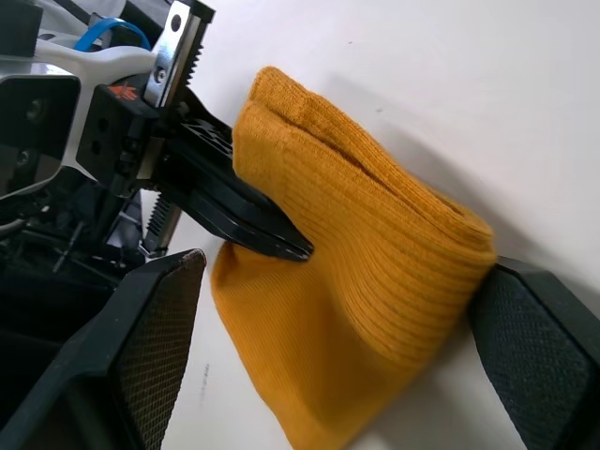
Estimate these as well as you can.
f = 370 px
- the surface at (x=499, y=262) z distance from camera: 8.1 cm
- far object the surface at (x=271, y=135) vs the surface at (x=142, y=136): The surface at (x=142, y=136)
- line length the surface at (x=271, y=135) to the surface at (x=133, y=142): 6.9 cm
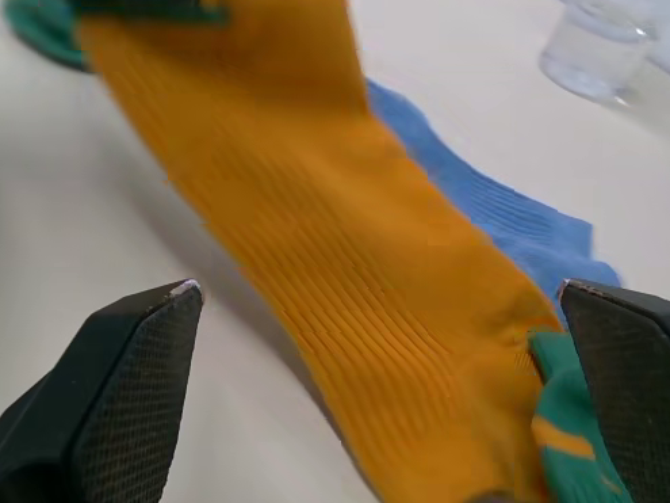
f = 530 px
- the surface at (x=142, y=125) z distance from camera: 14.3 cm
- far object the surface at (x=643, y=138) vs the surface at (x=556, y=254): The surface at (x=643, y=138)
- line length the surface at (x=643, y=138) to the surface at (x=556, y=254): 20.2 cm
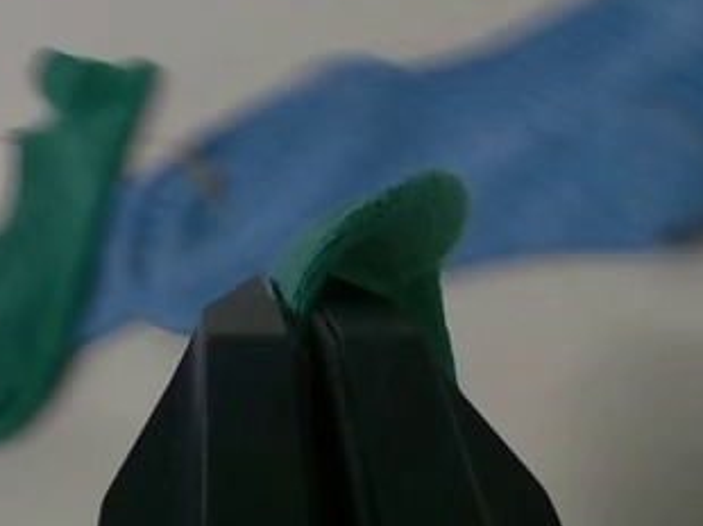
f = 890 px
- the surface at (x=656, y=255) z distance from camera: 20.4 cm
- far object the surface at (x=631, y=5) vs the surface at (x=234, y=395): The surface at (x=631, y=5)
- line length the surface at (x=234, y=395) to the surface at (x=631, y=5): 20.7 cm
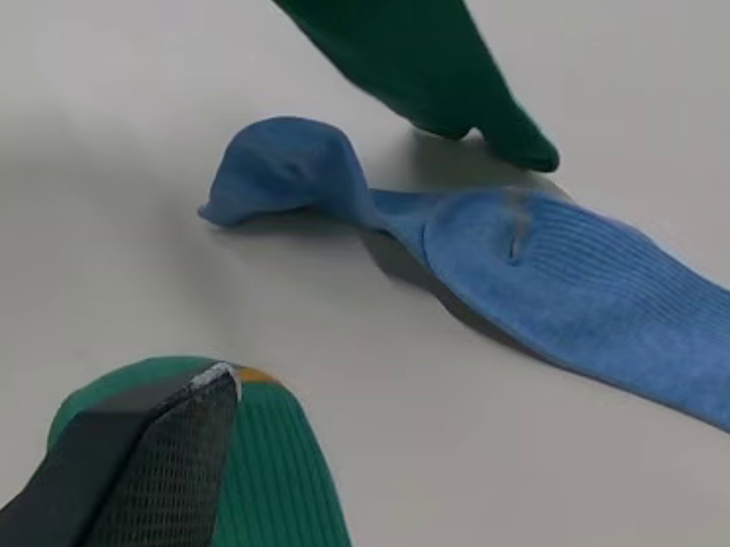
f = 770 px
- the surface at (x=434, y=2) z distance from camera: 31.0 cm
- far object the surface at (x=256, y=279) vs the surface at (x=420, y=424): The surface at (x=256, y=279)
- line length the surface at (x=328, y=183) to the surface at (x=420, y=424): 13.2 cm
